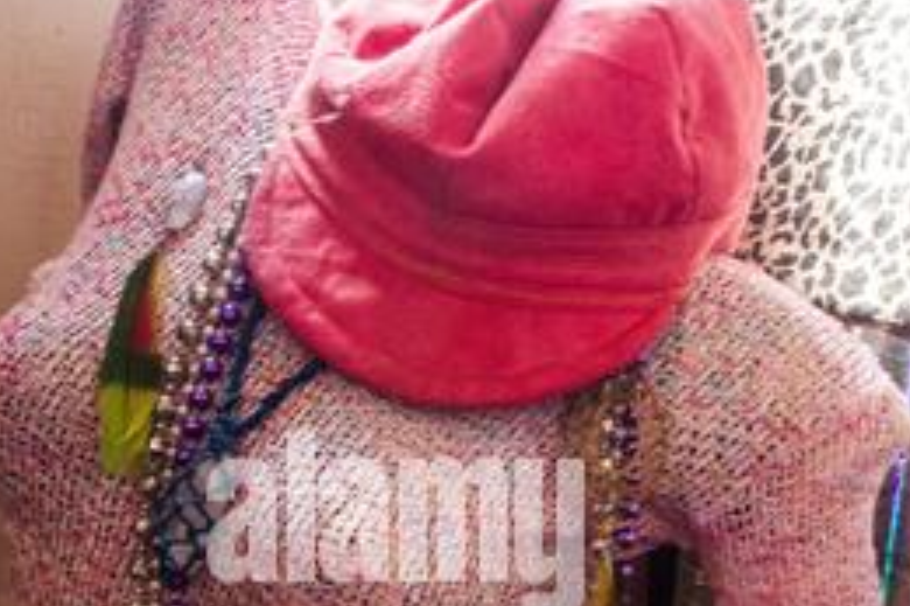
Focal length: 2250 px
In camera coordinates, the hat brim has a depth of 1.01 m.
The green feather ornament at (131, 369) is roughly 0.03 m across.
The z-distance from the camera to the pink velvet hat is 0.96 m.
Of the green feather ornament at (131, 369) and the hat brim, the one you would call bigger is the hat brim.
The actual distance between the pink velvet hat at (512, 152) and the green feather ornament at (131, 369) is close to 0.22 m.
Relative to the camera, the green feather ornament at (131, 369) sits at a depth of 1.06 m.
